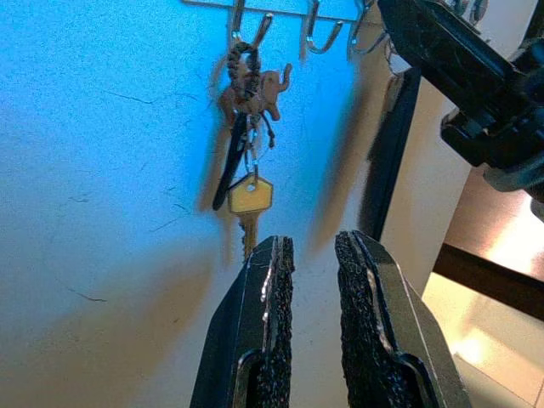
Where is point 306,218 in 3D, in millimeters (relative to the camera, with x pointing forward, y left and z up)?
(218, -21, -11)

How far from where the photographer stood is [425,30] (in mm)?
160

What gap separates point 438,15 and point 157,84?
129mm

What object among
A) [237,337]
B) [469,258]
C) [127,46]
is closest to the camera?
[237,337]

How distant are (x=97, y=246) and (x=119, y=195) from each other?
22 millimetres

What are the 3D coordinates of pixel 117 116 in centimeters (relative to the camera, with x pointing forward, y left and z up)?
(11.6, 5.3, 2.9)

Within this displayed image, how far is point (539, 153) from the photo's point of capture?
156mm

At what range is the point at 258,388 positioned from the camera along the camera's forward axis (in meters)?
0.063

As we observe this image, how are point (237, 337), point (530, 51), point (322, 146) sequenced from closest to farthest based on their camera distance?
1. point (237, 337)
2. point (530, 51)
3. point (322, 146)

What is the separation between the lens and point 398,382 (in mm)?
63

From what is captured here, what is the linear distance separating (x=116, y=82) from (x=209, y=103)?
3.7cm

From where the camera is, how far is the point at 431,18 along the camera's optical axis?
15.6 cm

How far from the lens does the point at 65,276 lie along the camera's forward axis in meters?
0.124

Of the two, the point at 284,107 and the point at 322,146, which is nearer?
the point at 284,107

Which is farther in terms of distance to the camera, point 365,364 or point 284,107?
point 284,107

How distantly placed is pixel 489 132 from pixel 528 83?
25mm

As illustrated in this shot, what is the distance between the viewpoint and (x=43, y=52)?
0.096 metres

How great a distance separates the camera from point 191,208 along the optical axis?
0.153m

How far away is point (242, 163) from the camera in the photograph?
15.3 centimetres

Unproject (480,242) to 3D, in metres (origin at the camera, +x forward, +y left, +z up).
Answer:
(0.554, -0.339, -0.068)

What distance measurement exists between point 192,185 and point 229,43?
0.196 ft

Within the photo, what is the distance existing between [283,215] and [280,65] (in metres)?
0.083

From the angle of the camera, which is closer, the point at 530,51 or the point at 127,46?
the point at 127,46
